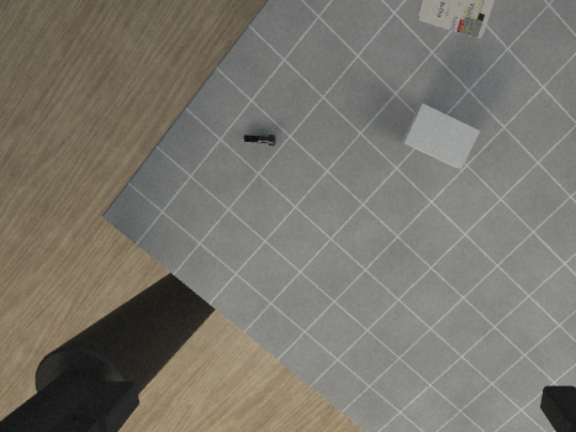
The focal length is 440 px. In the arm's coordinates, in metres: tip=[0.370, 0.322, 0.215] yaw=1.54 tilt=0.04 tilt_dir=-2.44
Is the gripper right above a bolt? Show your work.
Bolt: at (262, 138)
Where the gripper would land: (359, 214)
Error right in the picture ~ -0.083 m
Error up in the picture ~ 0.064 m
Picture right, in the arm's axes = (cos(yaw), sin(yaw)) = (cos(1.54), sin(1.54)) = (0.031, 1.000)
Picture up, in the arm's axes = (-sin(yaw), cos(yaw)) = (-1.000, 0.031)
Move = error right * picture right + error up * picture up = -0.083 * (0.031, 1.000) + 0.064 * (-1.000, 0.031) = (-0.067, -0.081) m
New position = tip + move = (0.370, 0.322) + (-0.067, -0.081) = (0.303, 0.241) m
Distance to move = sqrt((-0.067)**2 + (-0.081)**2) = 0.105 m
Lined up (within 0.02 m)? 0.105 >= 0.02, so no
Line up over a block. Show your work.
Block: at (440, 136)
Where the gripper would land: (359, 214)
Error right in the picture ~ 0.063 m
Error up in the picture ~ 0.068 m
Picture right, in the arm's axes = (cos(yaw), sin(yaw)) = (cos(1.54), sin(1.54)) = (0.031, 1.000)
Picture up, in the arm's axes = (-sin(yaw), cos(yaw)) = (-1.000, 0.031)
Move = error right * picture right + error up * picture up = 0.063 * (0.031, 1.000) + 0.068 * (-1.000, 0.031) = (-0.066, 0.065) m
New position = tip + move = (0.370, 0.322) + (-0.066, 0.065) = (0.304, 0.387) m
Distance to move = sqrt((-0.066)**2 + 0.065**2) = 0.093 m
Already lined up (within 0.02 m)? 0.093 >= 0.02, so no
